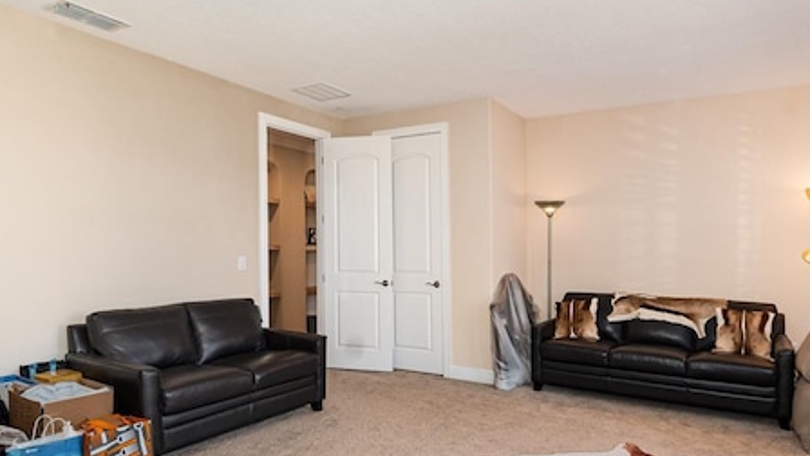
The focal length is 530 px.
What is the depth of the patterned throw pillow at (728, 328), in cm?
434.0
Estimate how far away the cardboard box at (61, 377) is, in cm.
307.4
